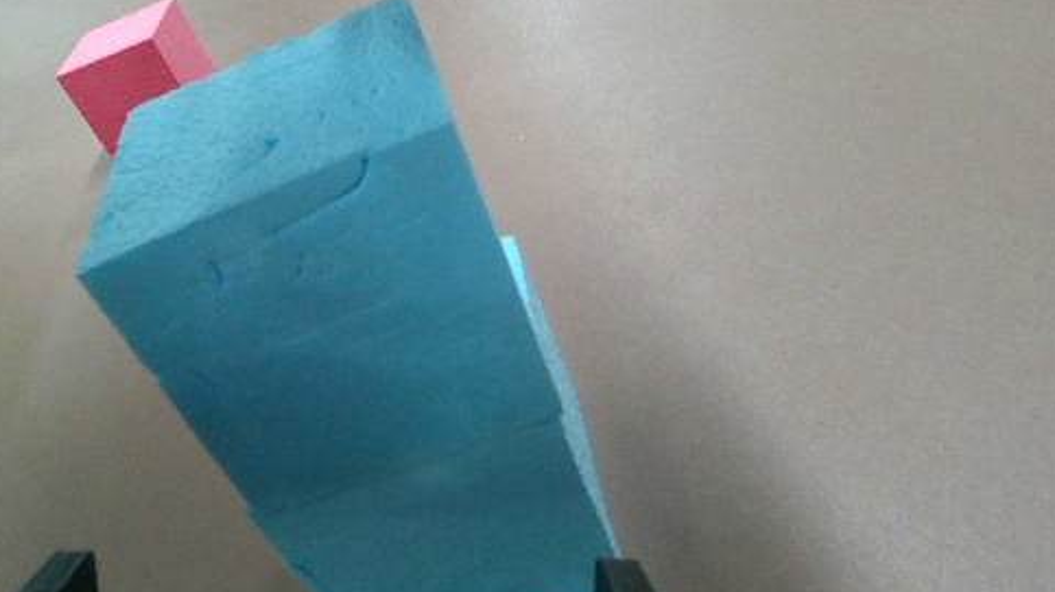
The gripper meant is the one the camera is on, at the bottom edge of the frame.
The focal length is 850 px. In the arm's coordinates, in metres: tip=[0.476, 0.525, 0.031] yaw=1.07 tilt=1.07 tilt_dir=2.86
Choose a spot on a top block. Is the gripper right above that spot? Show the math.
Top block: pixel (298, 232)
Spot straight below the gripper: (354, 575)
Offset right in the picture ≈ 0.023 m (as if seen from straight overhead; perspective puts the point's pixel left of the landing spot)
Offset up in the picture ≈ 0.007 m
Picture right, in the arm's axes = (cos(yaw), sin(yaw)) = (cos(1.07), sin(1.07)) = (0.480, 0.877)
Picture up, in the arm's axes = (-sin(yaw), cos(yaw)) = (-0.877, 0.480)
Move = offset right * picture right + offset up * picture up = 0.023 * (0.480, 0.877) + 0.007 * (-0.877, 0.480) = (0.005, 0.024) m
New position = tip + move = (0.476, 0.525) + (0.005, 0.024) = (0.481, 0.549) m
Length of the move = sqrt(0.005^2 + 0.024^2) = 0.025 m
Lined up (within 0.02 m)? 0.025 >= 0.02, so no
